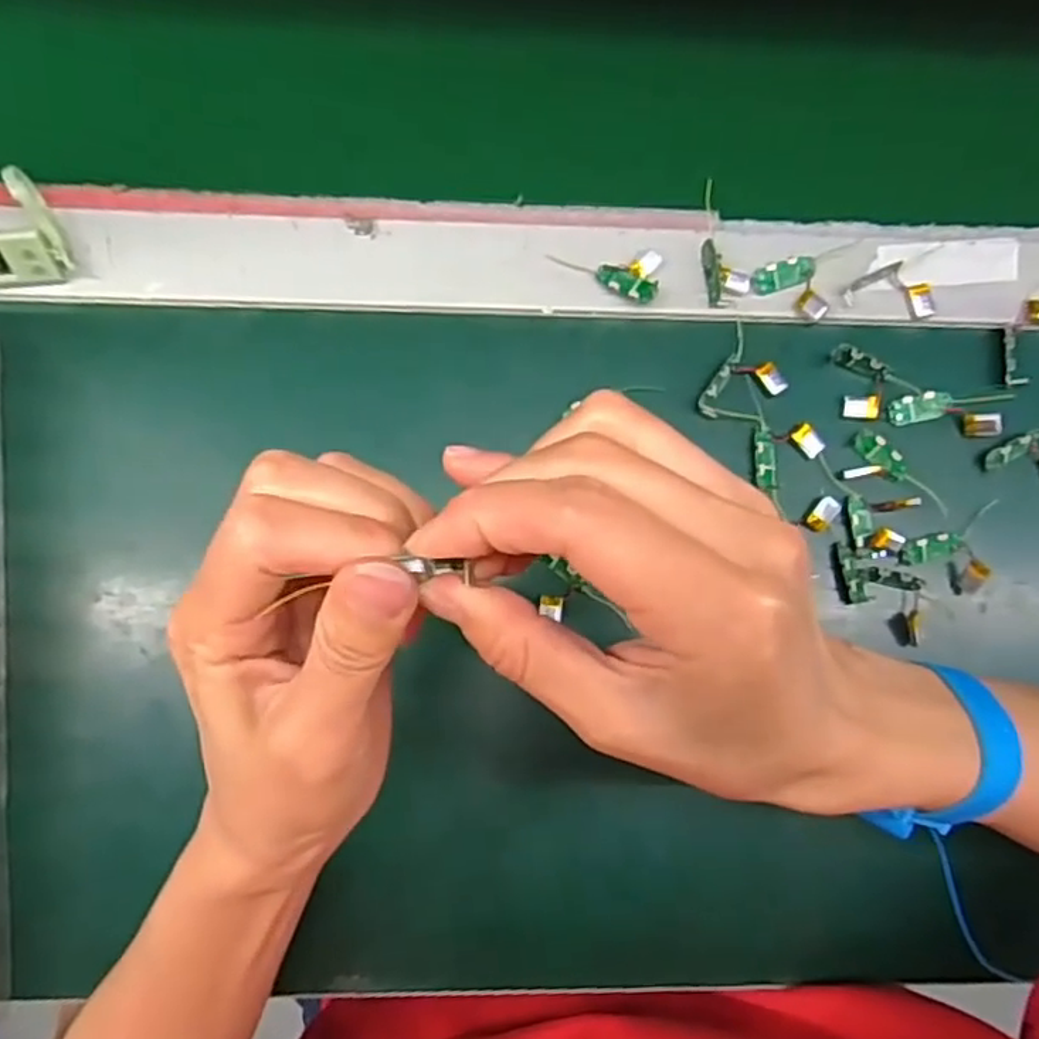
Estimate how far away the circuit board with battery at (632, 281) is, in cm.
37.9
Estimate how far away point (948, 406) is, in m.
0.378
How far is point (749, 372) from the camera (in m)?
0.373
